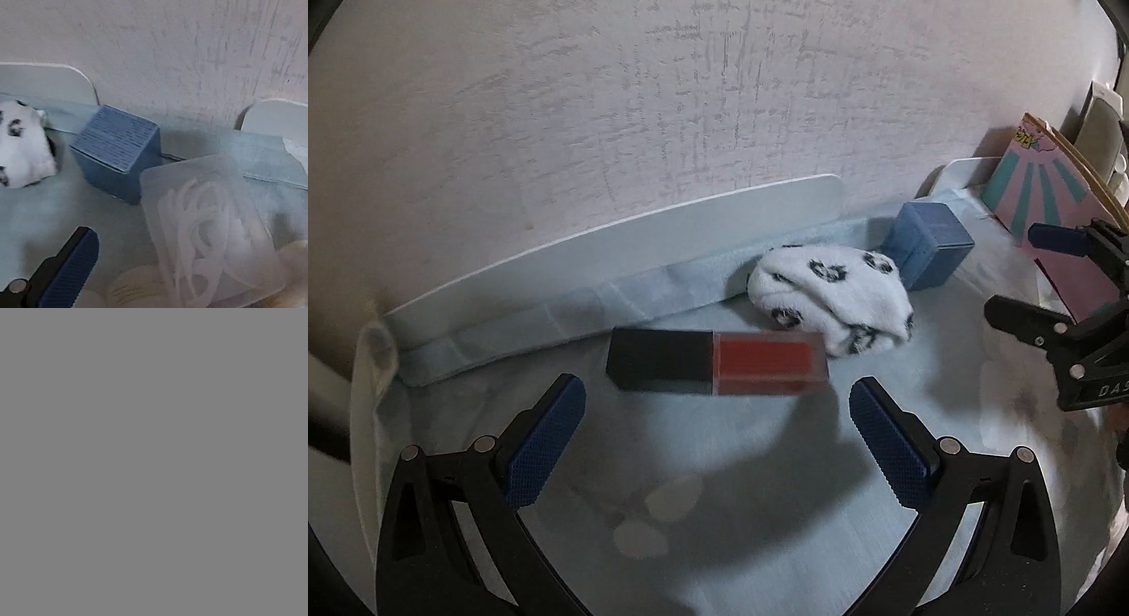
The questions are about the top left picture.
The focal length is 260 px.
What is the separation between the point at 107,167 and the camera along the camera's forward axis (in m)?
0.116

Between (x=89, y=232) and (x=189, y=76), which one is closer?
(x=89, y=232)

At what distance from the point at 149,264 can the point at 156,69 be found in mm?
107

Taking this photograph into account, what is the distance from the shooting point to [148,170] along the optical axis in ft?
0.468

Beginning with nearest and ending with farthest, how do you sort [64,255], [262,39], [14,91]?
[64,255]
[262,39]
[14,91]

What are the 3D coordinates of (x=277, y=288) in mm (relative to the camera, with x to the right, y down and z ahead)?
(58, 68, 105)

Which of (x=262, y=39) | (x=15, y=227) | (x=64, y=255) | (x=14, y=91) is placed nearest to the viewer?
(x=64, y=255)

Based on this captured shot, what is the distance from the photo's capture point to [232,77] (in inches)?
5.32

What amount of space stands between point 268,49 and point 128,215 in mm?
113

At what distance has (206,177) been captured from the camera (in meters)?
0.141

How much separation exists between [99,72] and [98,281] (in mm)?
122

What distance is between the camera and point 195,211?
13.1cm

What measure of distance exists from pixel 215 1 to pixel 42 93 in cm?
13.8

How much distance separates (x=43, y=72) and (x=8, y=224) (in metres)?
0.102

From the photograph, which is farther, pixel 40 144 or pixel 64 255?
pixel 40 144

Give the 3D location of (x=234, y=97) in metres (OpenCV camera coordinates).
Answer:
(0.047, -0.034, 0.145)

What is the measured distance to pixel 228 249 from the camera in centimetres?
11.9

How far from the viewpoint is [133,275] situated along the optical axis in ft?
0.387

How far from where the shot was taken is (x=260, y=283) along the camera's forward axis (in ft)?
0.354

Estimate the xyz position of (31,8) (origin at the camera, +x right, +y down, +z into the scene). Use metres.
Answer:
(-0.081, -0.088, 0.130)

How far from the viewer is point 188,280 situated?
11.4 centimetres

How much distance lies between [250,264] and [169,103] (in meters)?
0.108

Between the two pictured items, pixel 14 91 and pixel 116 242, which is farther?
pixel 14 91
